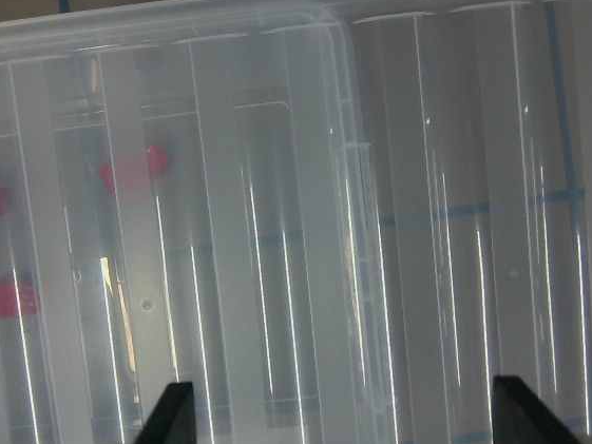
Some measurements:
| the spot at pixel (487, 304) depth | 50.3 cm |
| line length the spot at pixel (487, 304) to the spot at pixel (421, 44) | 27.1 cm |
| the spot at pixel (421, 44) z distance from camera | 48.3 cm |
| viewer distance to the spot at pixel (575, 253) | 49.6 cm |
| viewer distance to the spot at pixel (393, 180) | 49.5 cm |
